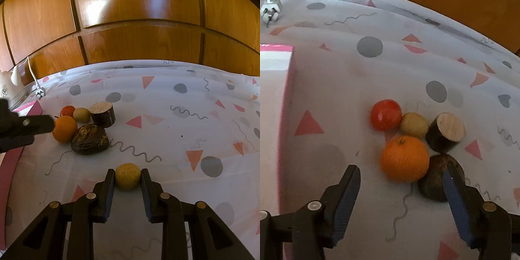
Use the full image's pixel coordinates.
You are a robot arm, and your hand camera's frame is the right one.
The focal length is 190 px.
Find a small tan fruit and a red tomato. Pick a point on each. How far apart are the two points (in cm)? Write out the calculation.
Small tan fruit: pixel (414, 124), depth ≈ 17.3 cm
Red tomato: pixel (386, 114), depth ≈ 16.4 cm
Gap in the image plane ≈ 2.7 cm
Depth gap = 17.3 - 16.4 = 0.9 cm
Total distance = √(gap in the image plane² + depth gap²) = √(2.7² + 0.9²) = 2.8 cm
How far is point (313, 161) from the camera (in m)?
0.136
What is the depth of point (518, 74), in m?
0.355
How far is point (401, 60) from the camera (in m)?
0.225
